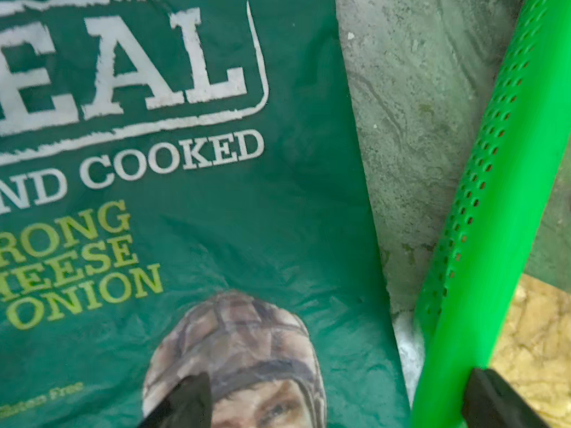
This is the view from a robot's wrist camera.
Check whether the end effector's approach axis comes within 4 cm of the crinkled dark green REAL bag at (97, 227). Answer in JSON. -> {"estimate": false}
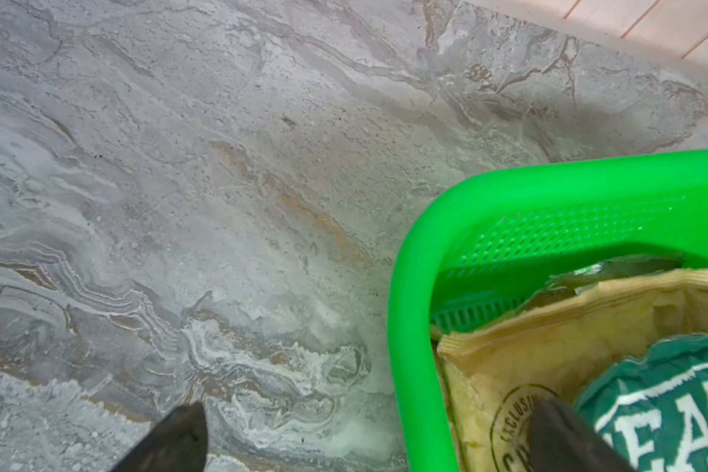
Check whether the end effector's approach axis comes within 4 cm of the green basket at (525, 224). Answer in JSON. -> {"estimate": false}
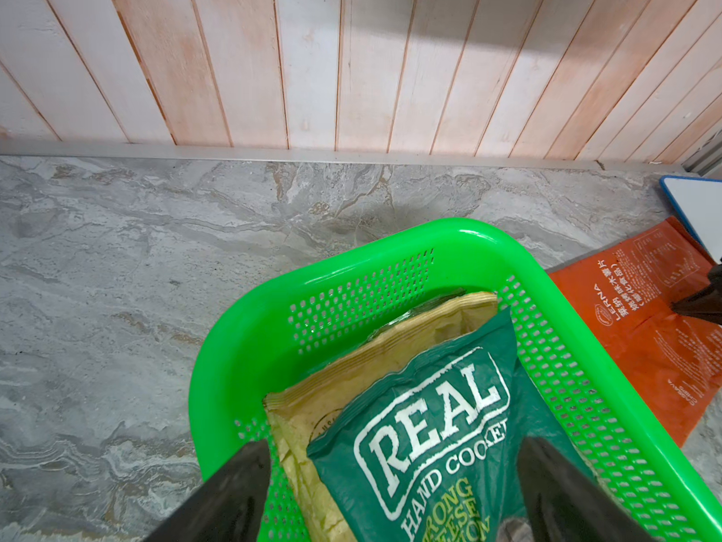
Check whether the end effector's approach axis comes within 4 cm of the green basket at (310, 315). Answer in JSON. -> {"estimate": false}
